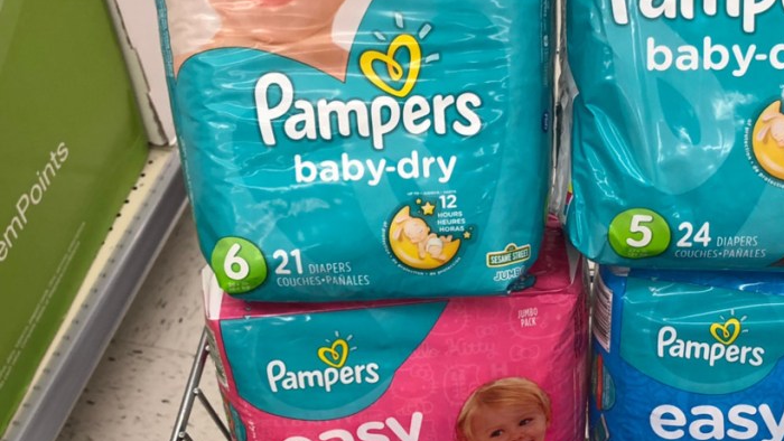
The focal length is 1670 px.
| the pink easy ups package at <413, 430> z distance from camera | 98.0 cm |
